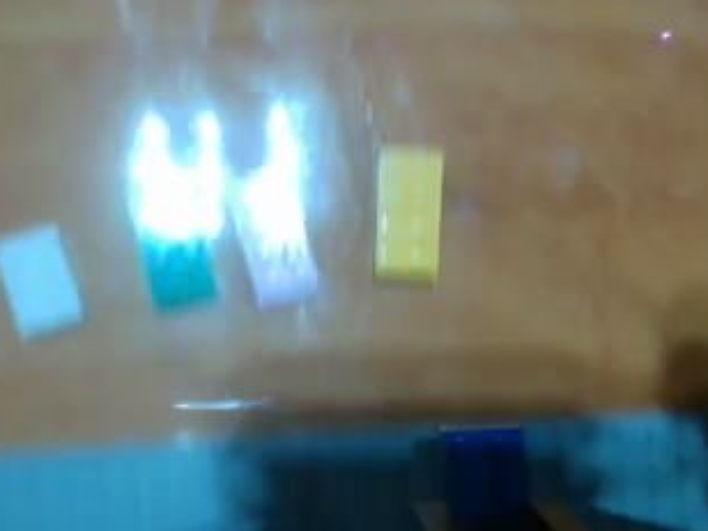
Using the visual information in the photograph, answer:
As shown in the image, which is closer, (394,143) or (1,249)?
(1,249)

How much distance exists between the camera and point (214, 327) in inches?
10.52

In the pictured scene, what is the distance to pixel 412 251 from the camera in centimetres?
26.4

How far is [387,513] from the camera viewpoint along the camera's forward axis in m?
0.266

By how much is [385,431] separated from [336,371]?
0.78 inches

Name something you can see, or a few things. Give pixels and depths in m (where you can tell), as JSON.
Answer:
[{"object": "yellow block", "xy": [412, 217], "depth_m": 0.264}, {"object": "small blue Lego block", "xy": [476, 463]}]

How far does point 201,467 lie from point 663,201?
14.0 centimetres

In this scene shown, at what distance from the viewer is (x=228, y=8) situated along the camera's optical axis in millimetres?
270

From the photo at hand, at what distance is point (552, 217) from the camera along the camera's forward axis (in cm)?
27.6

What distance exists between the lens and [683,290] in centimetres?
27.8

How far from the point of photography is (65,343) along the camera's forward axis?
26.4 centimetres

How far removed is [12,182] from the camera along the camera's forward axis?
26.4 cm

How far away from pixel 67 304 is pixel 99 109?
0.170 feet

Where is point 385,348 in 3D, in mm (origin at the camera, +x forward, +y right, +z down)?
(271, 8, 22)

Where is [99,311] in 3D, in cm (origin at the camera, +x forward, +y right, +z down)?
(26.5, -6.5, 1.2)

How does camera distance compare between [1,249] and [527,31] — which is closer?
[1,249]

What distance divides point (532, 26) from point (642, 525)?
0.133 m
